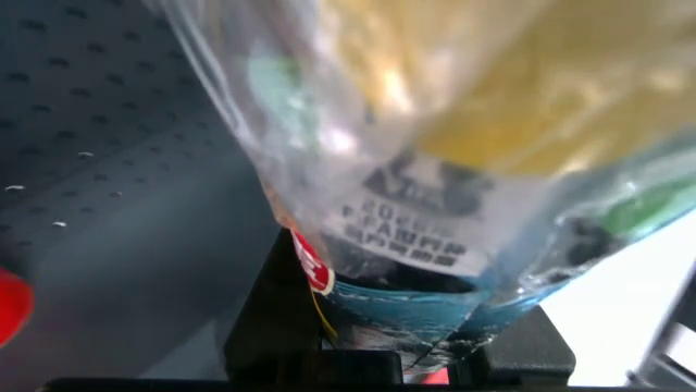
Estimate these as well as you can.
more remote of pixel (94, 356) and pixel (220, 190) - Pixel (220, 190)
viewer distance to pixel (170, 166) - 34 cm
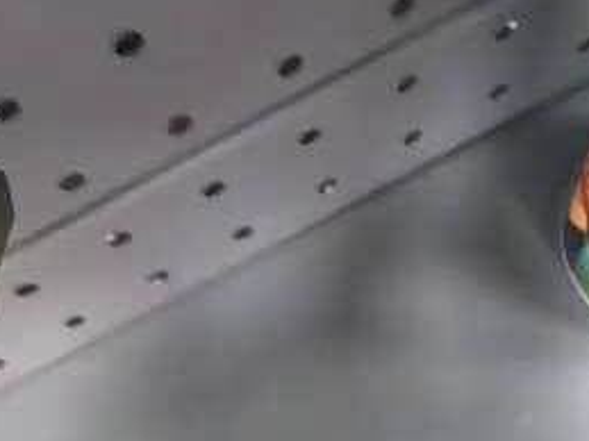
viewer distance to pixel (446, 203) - 19 cm
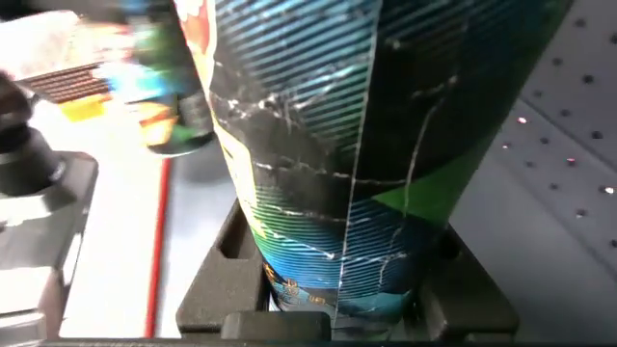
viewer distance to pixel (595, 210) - 21 cm
